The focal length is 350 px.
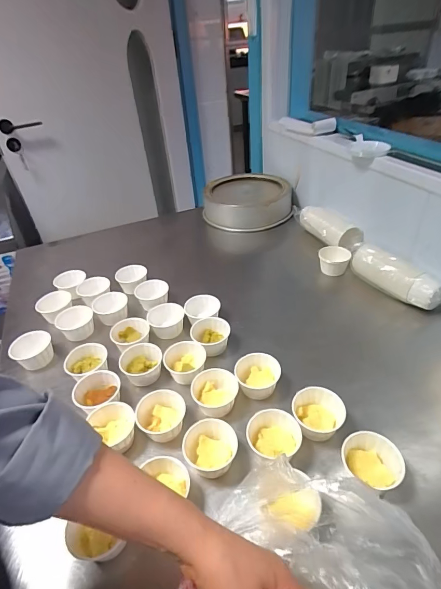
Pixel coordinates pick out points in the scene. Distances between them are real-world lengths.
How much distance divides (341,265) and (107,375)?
509mm

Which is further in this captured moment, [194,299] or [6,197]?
[6,197]

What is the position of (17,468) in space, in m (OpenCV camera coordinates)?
(-0.142, 0.122, 0.245)

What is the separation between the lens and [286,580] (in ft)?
0.892

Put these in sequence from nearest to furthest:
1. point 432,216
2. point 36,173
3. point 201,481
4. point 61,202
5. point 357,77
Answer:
point 201,481 < point 432,216 < point 36,173 < point 61,202 < point 357,77

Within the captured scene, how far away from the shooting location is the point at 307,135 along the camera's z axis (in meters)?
0.891

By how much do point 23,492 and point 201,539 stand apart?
0.441 ft

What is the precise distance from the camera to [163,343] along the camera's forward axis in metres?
0.651

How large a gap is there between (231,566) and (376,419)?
333 mm

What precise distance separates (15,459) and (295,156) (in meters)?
0.930

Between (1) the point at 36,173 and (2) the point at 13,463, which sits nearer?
(2) the point at 13,463

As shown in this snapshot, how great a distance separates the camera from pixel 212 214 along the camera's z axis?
0.952 metres

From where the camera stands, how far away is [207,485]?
0.434m

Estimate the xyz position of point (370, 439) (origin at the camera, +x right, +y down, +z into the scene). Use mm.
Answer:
(186, 179, 432)

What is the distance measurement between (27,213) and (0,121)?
1.261 ft

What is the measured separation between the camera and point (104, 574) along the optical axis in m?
0.366

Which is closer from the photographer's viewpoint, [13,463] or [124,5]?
[13,463]

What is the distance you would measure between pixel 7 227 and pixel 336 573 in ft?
4.645

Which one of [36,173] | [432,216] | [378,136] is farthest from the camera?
[36,173]

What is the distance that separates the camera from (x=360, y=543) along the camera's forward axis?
0.321 m

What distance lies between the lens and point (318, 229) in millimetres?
832

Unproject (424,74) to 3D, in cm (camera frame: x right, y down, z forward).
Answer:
(116.5, -126.0, 199.4)

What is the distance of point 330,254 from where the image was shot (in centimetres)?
75.4
